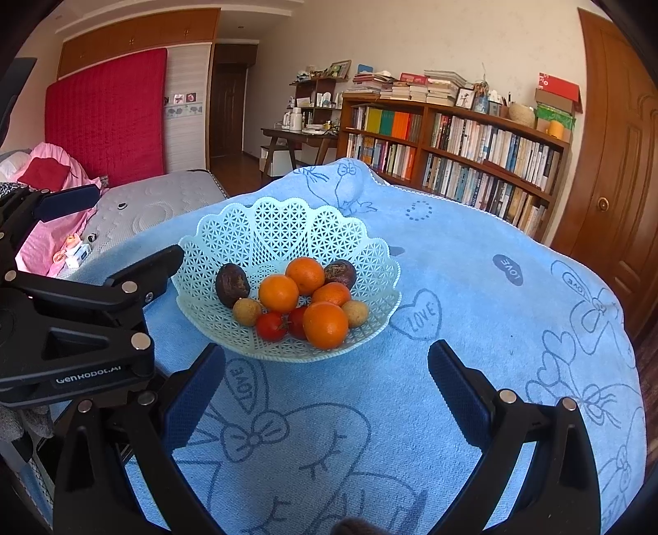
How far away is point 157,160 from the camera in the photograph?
7.816ft

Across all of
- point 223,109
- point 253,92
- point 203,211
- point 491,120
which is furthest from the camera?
point 223,109

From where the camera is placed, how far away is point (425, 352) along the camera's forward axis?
223 mm

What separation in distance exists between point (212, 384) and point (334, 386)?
0.121m

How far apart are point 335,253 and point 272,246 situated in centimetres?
7.7

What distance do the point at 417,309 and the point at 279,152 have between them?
9.971 ft

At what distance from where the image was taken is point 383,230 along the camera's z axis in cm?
40.3

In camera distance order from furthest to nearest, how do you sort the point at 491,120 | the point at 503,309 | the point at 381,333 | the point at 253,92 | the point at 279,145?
the point at 253,92
the point at 279,145
the point at 491,120
the point at 503,309
the point at 381,333

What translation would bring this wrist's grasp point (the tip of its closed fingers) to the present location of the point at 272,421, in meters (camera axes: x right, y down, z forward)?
(-0.040, 0.072, 0.028)

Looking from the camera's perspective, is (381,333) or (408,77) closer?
(381,333)

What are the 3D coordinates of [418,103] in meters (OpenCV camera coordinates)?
(0.530, -0.966, 1.157)

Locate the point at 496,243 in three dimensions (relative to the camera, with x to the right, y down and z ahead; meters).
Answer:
(0.323, -0.054, 0.405)

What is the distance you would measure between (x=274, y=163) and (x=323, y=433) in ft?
10.276

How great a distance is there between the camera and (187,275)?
0.207 m

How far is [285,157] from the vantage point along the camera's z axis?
2892 mm

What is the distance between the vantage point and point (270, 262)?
0.297 m

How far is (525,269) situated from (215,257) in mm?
488

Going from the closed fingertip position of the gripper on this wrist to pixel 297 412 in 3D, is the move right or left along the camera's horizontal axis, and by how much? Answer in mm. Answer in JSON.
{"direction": "left", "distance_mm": 23}

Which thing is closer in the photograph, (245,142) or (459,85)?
(459,85)

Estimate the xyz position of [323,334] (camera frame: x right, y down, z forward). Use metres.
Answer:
(-0.002, 0.047, 0.183)

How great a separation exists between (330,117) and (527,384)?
2629 mm

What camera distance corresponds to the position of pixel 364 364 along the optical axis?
20.7cm

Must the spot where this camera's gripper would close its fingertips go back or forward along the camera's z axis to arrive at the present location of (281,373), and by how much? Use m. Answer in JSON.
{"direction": "forward", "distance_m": 0.063}

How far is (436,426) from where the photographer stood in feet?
0.525

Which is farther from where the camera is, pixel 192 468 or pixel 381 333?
pixel 381 333

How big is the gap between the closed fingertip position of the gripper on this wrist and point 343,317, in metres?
0.063

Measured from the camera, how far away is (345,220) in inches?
11.91
